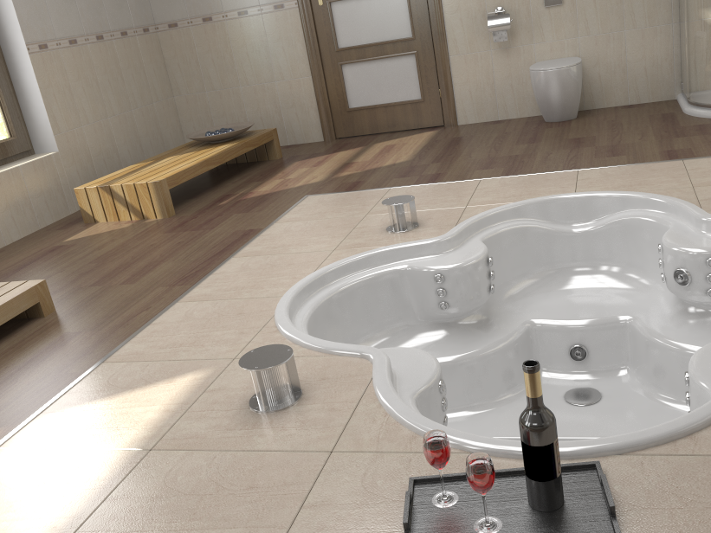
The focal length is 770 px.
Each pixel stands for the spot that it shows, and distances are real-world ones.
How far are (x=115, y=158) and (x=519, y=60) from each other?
116 inches

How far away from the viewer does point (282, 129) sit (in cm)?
611

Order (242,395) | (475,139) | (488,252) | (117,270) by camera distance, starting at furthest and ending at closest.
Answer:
(475,139)
(117,270)
(488,252)
(242,395)

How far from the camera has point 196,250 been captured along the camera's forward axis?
3709 mm

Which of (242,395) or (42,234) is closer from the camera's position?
(242,395)

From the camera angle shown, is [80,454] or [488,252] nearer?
[80,454]

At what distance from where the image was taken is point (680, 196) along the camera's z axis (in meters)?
3.18

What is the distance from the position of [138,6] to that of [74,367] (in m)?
4.09

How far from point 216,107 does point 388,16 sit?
1.59 meters

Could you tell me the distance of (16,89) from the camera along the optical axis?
16.1 feet

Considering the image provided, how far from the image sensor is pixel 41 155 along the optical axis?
16.2 ft

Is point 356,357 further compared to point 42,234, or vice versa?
point 42,234

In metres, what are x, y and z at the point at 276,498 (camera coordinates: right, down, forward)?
(-0.17, 0.51, 1.69)

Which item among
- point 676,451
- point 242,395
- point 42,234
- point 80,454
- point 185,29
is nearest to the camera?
point 676,451

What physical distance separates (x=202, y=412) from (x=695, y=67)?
3799 mm

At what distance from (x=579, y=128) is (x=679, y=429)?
351cm

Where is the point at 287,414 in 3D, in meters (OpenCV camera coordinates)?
(-0.18, 0.39, 2.04)

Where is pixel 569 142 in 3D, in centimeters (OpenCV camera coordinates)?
(127, -74, 451)

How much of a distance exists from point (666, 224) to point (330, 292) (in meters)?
1.39

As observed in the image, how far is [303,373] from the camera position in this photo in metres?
2.25

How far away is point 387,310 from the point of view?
3.17 metres

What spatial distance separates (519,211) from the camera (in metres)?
3.44

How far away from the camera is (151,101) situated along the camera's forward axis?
5984 mm
